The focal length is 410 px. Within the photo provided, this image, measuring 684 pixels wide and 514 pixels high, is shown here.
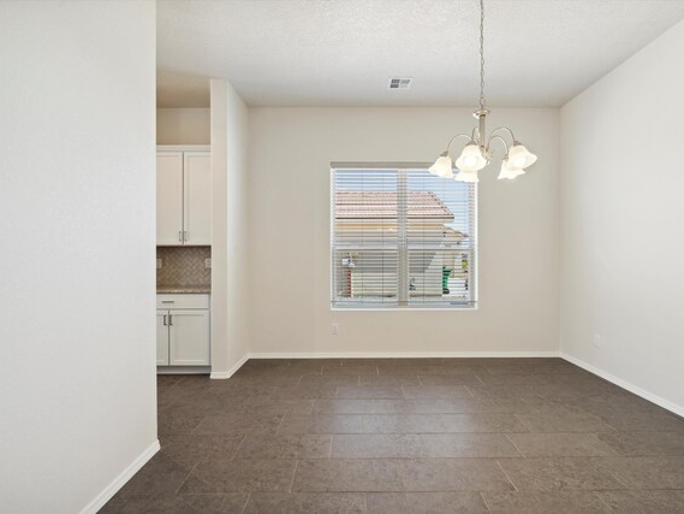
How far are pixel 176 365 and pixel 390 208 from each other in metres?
2.95

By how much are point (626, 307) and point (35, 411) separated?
431 centimetres

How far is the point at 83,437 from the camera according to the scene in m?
1.93

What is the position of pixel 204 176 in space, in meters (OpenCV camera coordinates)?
(-1.46, -0.86, 4.46)

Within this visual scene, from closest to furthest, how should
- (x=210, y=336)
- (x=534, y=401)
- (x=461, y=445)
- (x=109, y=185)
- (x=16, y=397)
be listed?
(x=16, y=397) < (x=109, y=185) < (x=461, y=445) < (x=534, y=401) < (x=210, y=336)

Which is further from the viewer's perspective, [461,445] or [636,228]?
[636,228]

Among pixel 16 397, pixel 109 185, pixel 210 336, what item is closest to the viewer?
pixel 16 397

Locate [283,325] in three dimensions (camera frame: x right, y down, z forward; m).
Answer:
(-0.69, 0.82, 4.91)

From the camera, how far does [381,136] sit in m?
4.89

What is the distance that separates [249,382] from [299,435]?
1.34 m

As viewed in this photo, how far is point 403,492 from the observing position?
2129mm

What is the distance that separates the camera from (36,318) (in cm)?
166

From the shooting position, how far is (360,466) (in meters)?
2.41

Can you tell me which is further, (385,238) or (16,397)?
(385,238)

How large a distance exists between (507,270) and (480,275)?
335mm

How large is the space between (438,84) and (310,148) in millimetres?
1613

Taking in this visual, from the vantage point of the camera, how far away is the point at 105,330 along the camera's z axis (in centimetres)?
210

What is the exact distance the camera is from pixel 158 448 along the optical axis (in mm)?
2639

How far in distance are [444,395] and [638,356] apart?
5.74 ft

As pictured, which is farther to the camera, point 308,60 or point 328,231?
point 328,231

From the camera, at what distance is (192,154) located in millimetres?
4455

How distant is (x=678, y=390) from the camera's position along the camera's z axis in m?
3.08

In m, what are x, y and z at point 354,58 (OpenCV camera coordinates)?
(0.11, -1.77, 3.65)
